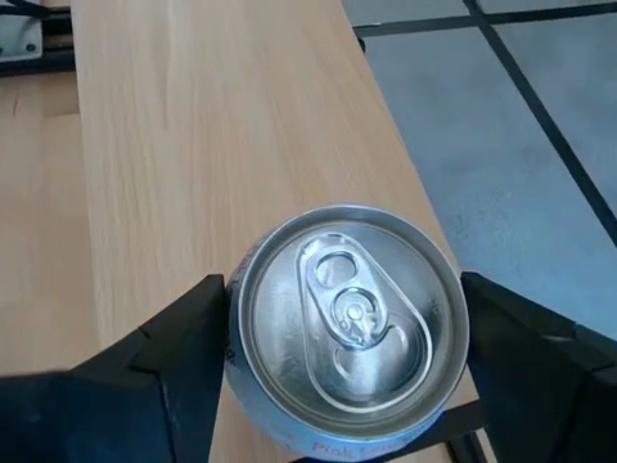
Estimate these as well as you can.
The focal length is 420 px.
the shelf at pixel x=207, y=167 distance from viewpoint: 10 inches
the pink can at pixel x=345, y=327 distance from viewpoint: 4 inches
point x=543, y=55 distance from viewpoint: 73 inches
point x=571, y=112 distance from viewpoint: 67 inches
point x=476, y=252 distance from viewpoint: 53 inches
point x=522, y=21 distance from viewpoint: 76 inches
